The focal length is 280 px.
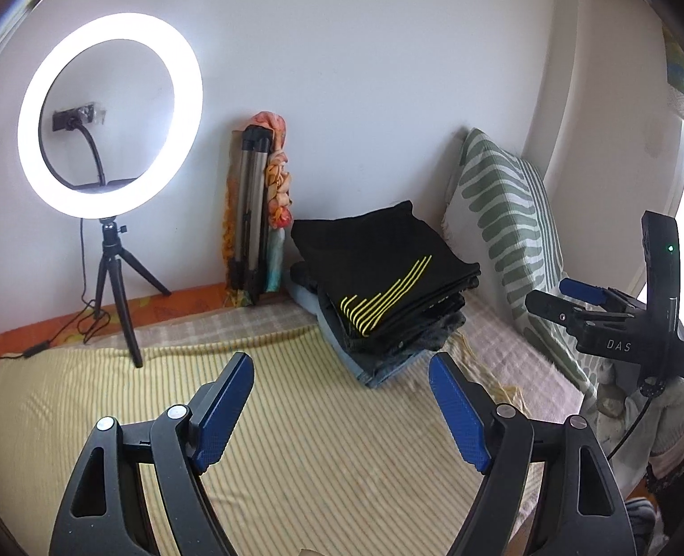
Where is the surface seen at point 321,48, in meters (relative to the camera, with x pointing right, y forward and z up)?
(-0.034, 0.341, 0.375)

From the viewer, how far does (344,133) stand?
18.58 inches

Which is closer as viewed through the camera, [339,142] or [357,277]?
[357,277]

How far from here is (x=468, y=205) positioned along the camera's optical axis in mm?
674

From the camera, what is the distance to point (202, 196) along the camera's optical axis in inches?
15.61

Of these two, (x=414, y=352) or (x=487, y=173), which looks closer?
(x=414, y=352)

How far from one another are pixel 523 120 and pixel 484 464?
1.165m

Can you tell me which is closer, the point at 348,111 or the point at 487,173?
the point at 348,111

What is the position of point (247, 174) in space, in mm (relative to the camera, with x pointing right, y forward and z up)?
(-140, 380, 155)

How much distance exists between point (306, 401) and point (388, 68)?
58.9 centimetres

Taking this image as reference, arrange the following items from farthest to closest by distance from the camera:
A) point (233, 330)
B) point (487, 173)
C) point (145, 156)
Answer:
point (487, 173) > point (233, 330) > point (145, 156)

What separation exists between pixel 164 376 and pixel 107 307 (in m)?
0.215

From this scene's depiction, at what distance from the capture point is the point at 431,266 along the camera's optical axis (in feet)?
1.337

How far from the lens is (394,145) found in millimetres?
550

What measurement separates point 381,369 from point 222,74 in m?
0.485

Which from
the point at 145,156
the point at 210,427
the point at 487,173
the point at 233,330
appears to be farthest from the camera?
the point at 487,173

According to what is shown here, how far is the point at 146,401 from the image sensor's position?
0.895 ft

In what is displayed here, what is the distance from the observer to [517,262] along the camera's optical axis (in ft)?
2.036

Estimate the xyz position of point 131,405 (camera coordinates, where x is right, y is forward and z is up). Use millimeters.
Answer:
(-275, 257, -164)

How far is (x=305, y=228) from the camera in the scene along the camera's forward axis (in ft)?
1.486

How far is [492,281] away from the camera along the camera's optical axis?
26.31 inches

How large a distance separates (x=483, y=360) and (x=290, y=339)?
363 millimetres

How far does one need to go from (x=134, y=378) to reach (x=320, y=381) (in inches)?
10.72
